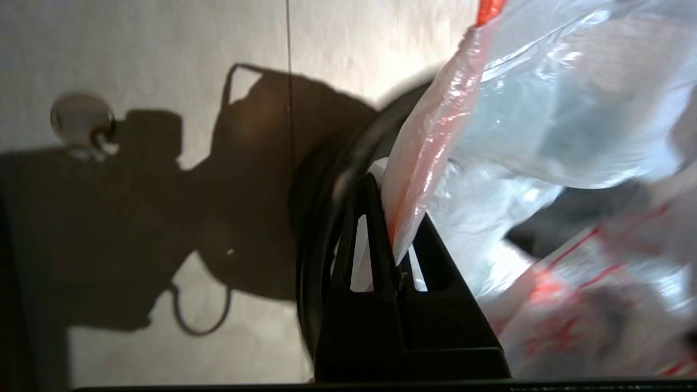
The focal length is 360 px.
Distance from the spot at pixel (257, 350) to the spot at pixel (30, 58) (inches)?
16.3 in
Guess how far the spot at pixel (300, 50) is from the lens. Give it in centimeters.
42.3 cm
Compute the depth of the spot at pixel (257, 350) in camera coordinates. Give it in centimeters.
47.1 cm
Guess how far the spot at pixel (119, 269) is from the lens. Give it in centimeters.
41.2 cm
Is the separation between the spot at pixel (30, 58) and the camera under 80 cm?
Yep
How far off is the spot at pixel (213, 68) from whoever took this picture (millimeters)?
401 mm
